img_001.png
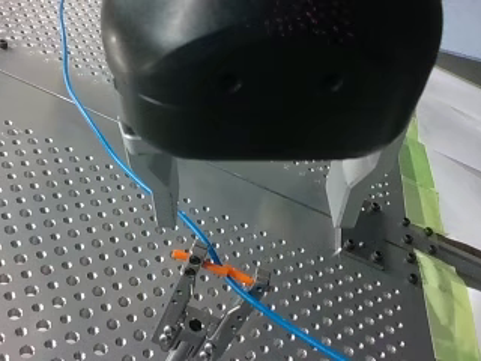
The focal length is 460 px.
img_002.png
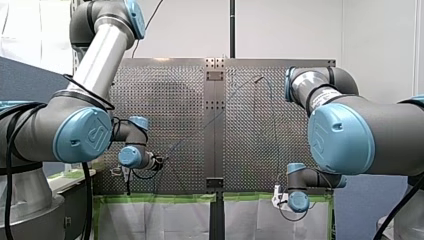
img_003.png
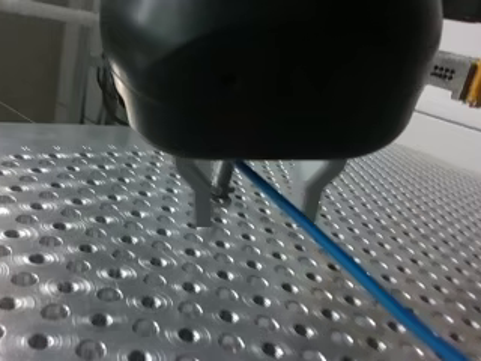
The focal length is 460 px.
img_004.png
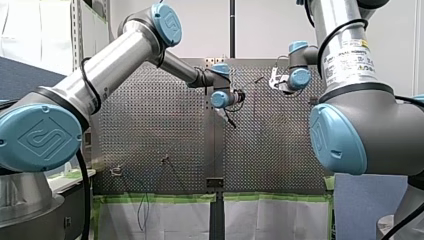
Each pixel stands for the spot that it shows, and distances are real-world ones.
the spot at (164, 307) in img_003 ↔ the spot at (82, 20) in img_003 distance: 1.728 m
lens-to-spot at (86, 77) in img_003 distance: 1.904 m
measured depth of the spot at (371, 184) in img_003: 0.408 m
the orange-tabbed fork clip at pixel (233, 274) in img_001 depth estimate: 0.171 m
